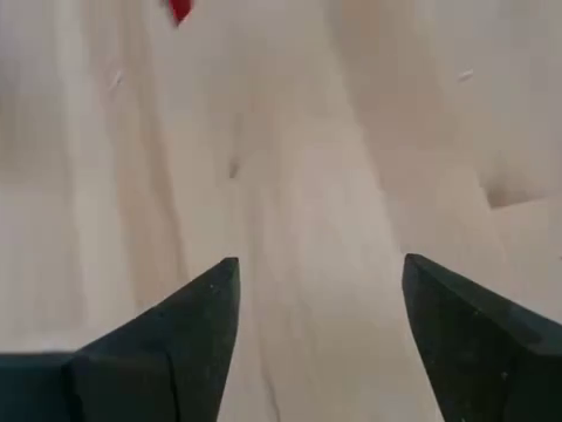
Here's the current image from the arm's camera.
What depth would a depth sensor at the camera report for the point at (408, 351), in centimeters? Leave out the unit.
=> 15.8
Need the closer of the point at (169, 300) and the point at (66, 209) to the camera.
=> point at (169, 300)
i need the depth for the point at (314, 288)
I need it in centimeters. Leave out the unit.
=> 16.5
